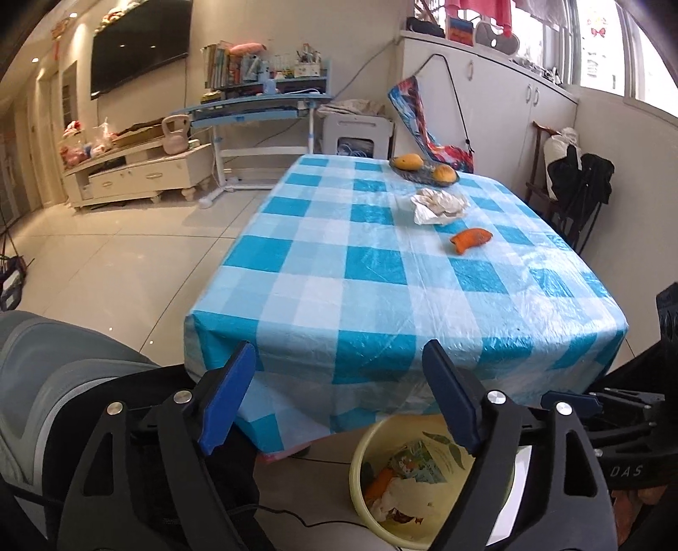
Question: How far does the camera sit from pixel (348, 53)? (in inches) Return JSON.
Answer: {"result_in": 42.7}

Question: I want to know how far pixel (357, 126) is from the camera. (in inches) Return JSON.
Answer: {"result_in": 46.6}

Question: Okay, pixel (295, 178) versus pixel (548, 193): which one's closer to the camera? Return JSON.
Answer: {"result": "pixel (295, 178)"}

Question: does pixel (276, 217) exceed 8.5 in in distance from the camera
Return JSON.
Answer: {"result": true}

Question: Straight-line distance, pixel (548, 193) to pixel (357, 126)? (in inches) Return JSON.
Answer: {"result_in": 43.8}

Question: Is the separation between pixel (148, 189) and the camera under 40 in? Return JSON.
Answer: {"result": false}

Question: I need to know: is pixel (164, 134) over 20 in from the camera? Return JSON.
Answer: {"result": true}

Question: what's the real distance pixel (348, 53) to pixel (276, 217)
(in inches) Return JSON.
Answer: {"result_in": 56.5}

